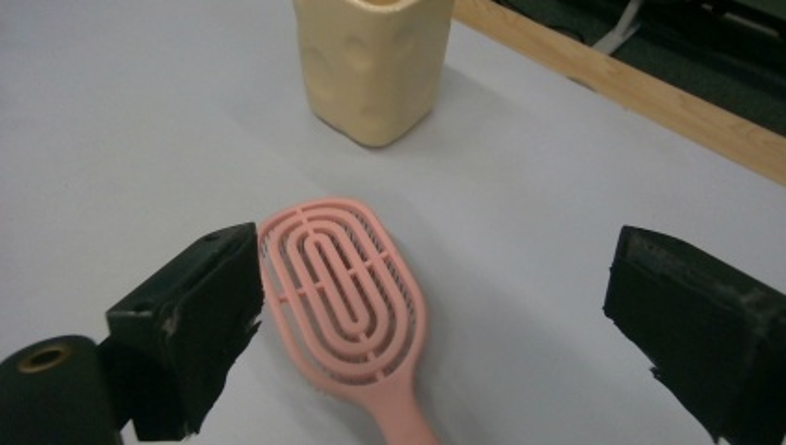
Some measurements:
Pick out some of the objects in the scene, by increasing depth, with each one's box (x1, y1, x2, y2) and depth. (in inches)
pink hair brush: [258, 198, 437, 445], 8.0 in
beige ceramic cup: [293, 0, 454, 146], 9.4 in

